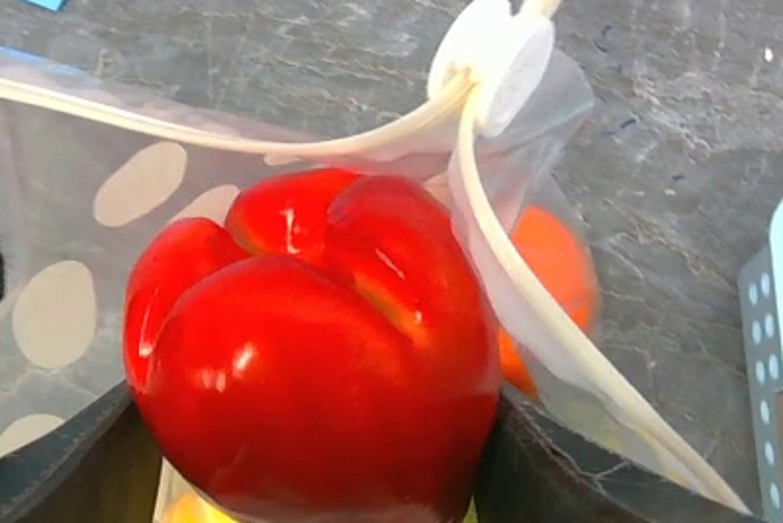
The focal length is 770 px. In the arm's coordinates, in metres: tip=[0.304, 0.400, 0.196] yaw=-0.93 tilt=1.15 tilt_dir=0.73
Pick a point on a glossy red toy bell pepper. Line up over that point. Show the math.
Glossy red toy bell pepper: pixel (304, 332)
Spot straight below the gripper: (313, 380)
Error right in the image ≈ 0.008 m
Error up in the image ≈ 0.000 m
Image right, in the arm's axes = (cos(yaw), sin(yaw)) = (cos(-0.93), sin(-0.93)) = (0.598, -0.802)
Image up, in the arm's axes = (-sin(yaw), cos(yaw)) = (0.802, 0.598)
Move = error right × image right + error up × image up = 0.008 × (0.598, -0.802) + 0.000 × (0.802, 0.598) = (0.005, -0.006) m
Target = tip + move = (0.304, 0.400) + (0.005, -0.006) = (0.309, 0.394) m
Length of the move = √(0.005² + (-0.006)²) = 0.008 m
Lined up already (within 0.02 m)? 0.008 < 0.02, so yes
